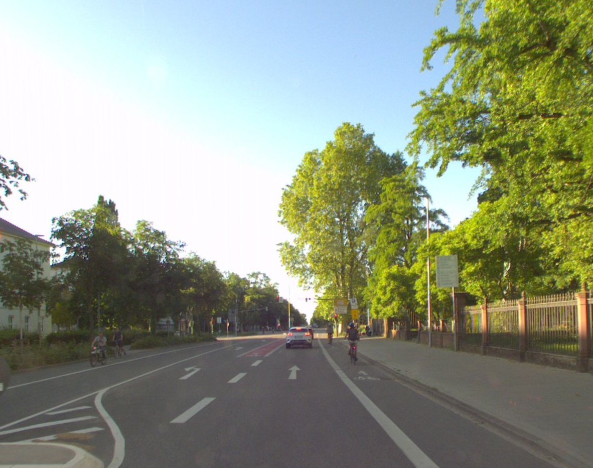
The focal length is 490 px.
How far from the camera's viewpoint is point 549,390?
972 centimetres

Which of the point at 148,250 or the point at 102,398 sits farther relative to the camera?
the point at 148,250

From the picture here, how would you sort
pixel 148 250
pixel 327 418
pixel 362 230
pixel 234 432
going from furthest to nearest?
pixel 362 230 > pixel 148 250 > pixel 327 418 > pixel 234 432

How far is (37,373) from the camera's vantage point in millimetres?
19040

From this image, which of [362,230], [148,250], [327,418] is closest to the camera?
[327,418]

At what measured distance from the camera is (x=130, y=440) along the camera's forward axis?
628cm

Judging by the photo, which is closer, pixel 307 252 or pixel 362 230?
pixel 307 252

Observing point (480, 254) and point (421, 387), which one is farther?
point (480, 254)

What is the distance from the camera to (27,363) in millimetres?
21300

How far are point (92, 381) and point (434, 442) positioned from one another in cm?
1174

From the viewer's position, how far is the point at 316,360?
2177 centimetres

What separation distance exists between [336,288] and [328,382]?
57.9m

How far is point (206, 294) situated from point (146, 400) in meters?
50.7

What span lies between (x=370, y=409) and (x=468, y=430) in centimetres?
219

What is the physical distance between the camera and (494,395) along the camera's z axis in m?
9.51

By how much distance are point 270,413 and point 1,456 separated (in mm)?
4604

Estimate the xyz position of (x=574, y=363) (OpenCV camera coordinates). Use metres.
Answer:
(7.35, 3.38, 12.76)

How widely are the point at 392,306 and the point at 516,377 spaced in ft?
96.3

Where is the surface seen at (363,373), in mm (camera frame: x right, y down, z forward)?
(2233, 4590, 15794)

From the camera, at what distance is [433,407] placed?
9.03 metres

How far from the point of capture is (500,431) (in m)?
6.91

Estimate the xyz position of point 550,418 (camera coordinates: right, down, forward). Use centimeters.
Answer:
(389, 277, 720)

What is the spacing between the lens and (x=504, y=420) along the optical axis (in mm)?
7256
